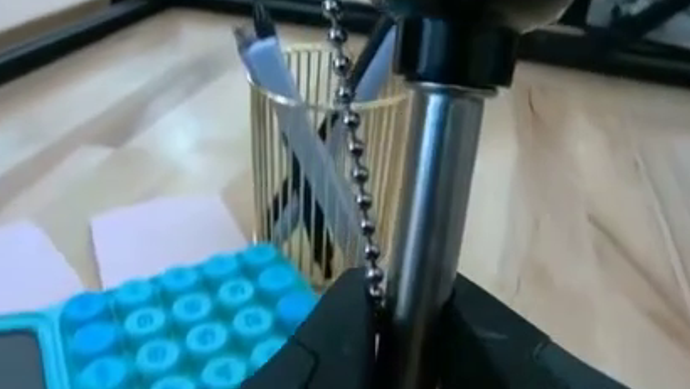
1. Taking depth into account, what's the distance between the spot at pixel 334,182 and the spot at pixel 655,324, in cm?
18.1
2. Tell me the distance between the camera and the spot at pixel 334,182. In cm, please.
25.9
3. Give the depth of the spot at pixel 145,21 relative to the camera. In cm, please.
62.3
4. From the camera's point of view, is the spot at pixel 295,339 more than 4 cm away? (yes/no)
yes
5. How far is the spot at pixel 655,324 from where the picture was taken, in cm?
27.6
6. The spot at pixel 78,357 is how far from the camera, in cm?
20.7
7. depth of the spot at pixel 647,149
In cm, please.
44.1
8. Tell me the distance between the camera and the spot at pixel 253,275. In cm, please.
24.9
